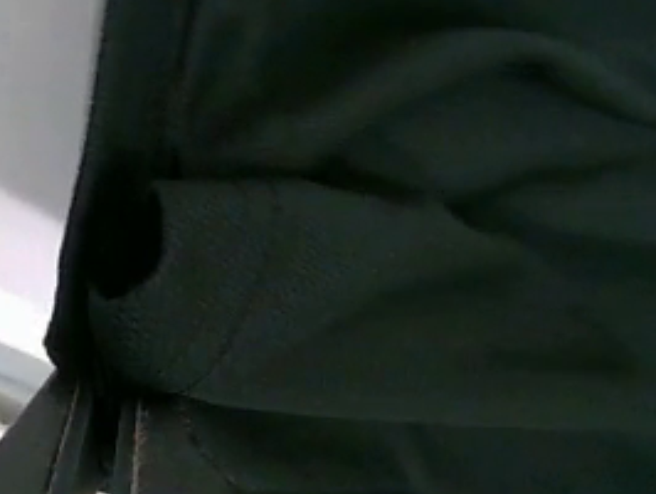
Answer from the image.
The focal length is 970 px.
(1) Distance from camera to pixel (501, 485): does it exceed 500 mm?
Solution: No
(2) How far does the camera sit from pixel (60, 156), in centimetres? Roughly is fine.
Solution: 23 cm
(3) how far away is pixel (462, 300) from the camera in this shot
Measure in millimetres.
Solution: 282 mm
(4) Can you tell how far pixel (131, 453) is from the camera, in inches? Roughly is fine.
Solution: 4 in
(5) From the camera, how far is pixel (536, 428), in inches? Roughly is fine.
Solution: 13 in
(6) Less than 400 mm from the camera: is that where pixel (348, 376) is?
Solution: Yes
